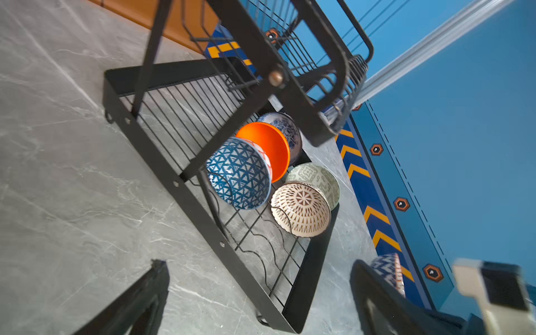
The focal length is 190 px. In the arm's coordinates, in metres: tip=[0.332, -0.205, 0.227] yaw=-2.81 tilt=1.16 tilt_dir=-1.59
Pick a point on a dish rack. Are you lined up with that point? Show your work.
Dish rack: at (177, 106)
Where the gripper would land, going straight down: (152, 285)
Error right in the image ≈ -0.033 m, ignoring height (the point only appears right of the landing spot because of the viewpoint)
Error up in the image ≈ 0.272 m
Image right, in the arm's axes = (cos(yaw), sin(yaw)) = (cos(-2.81), sin(-2.81)) = (-0.946, -0.326)
Image up, in the arm's axes = (-sin(yaw), cos(yaw)) = (0.326, -0.946)
Move = error right · image right + error up · image up = -0.033 · (-0.946, -0.326) + 0.272 · (0.326, -0.946) = (0.120, -0.247) m
New position = tip + move = (0.332, -0.205) + (0.120, -0.247) = (0.452, -0.452) m
Distance to move = √(0.120² + (-0.247)²) = 0.275 m
Lined up (within 0.02 m)? 0.275 ≥ 0.02, so no
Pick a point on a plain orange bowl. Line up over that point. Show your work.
Plain orange bowl: at (261, 133)
Where the gripper would land, going straight down: (152, 285)
Error right in the image ≈ 0.100 m
Error up in the image ≈ 0.224 m
Image right, in the arm's axes = (cos(yaw), sin(yaw)) = (cos(-2.81), sin(-2.81)) = (-0.946, -0.326)
Image up, in the arm's axes = (-sin(yaw), cos(yaw)) = (0.326, -0.946)
Move = error right · image right + error up · image up = 0.100 · (-0.946, -0.326) + 0.224 · (0.326, -0.946) = (-0.022, -0.245) m
New position = tip + move = (0.332, -0.205) + (-0.022, -0.245) = (0.310, -0.450) m
Distance to move = √((-0.022)² + (-0.245)²) = 0.246 m
Lined up before moving (within 0.02 m)? 0.246 ≥ 0.02, so no
